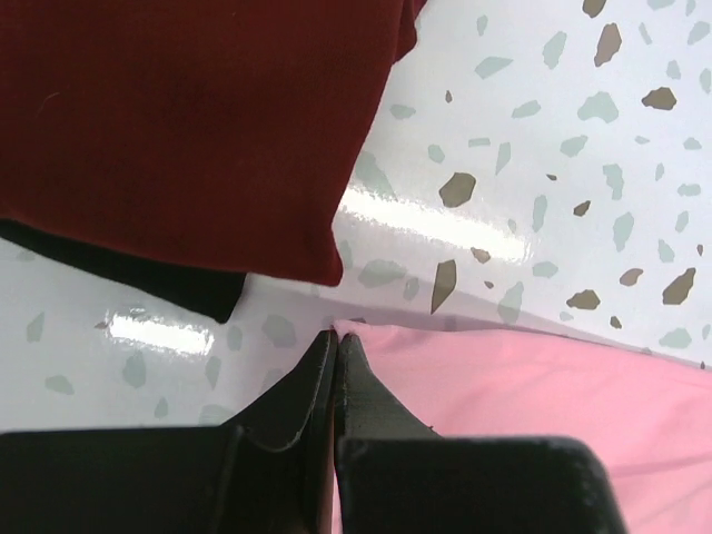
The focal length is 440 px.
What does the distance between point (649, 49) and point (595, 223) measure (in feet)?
0.286

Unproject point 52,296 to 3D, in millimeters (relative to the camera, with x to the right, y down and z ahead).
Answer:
(-129, 11, 178)

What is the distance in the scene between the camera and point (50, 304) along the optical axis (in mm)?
178

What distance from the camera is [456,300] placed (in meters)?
0.211

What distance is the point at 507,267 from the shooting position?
0.699 ft

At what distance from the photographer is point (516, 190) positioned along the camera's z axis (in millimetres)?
208

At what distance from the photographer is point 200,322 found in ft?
0.625

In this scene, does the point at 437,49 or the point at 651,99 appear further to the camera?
the point at 651,99

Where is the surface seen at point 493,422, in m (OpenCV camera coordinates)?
(0.067, 0.078, 0.223)

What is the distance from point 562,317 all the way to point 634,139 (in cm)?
9.6

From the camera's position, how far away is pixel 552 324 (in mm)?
222

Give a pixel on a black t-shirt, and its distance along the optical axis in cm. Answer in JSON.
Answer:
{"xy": [146, 279], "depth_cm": 18.0}

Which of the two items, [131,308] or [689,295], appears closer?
[131,308]

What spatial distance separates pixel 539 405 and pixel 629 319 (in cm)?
6.7

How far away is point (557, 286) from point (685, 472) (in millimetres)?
143

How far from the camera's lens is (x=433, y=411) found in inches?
8.48

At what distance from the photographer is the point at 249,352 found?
19.6 cm
